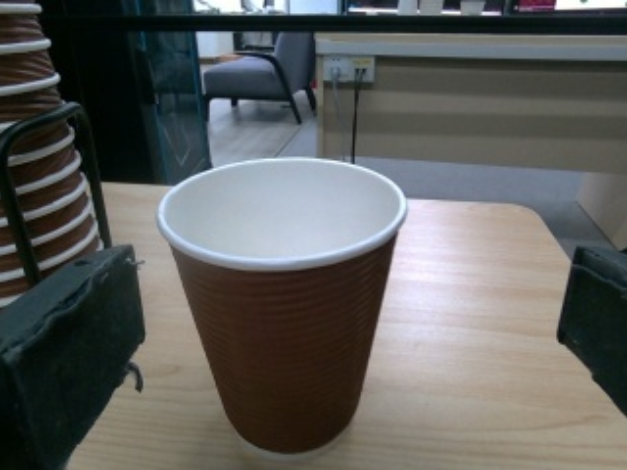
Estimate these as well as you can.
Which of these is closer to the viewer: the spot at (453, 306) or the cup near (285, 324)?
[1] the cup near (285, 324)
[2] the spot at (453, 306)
1
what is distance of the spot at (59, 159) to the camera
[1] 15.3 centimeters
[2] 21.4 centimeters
2
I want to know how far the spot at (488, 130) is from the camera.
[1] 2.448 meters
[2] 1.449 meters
2
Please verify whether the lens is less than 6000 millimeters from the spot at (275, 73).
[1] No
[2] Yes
2
